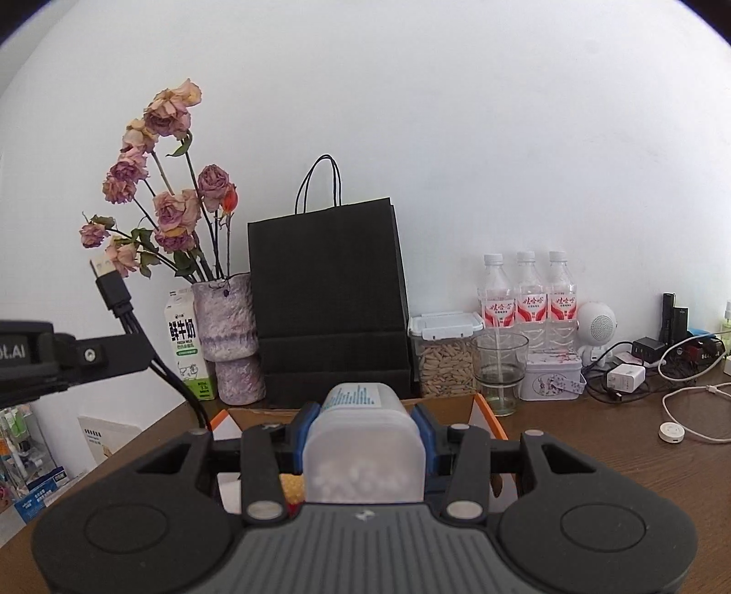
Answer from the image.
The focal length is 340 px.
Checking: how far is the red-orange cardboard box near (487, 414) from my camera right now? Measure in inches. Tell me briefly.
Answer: I'd say 13.3 inches.
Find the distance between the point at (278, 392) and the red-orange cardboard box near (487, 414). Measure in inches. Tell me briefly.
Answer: I'd say 14.7 inches.
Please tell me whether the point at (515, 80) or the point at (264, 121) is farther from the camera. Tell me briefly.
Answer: Looks like the point at (264, 121).
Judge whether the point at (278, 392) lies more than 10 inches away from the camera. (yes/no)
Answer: Yes
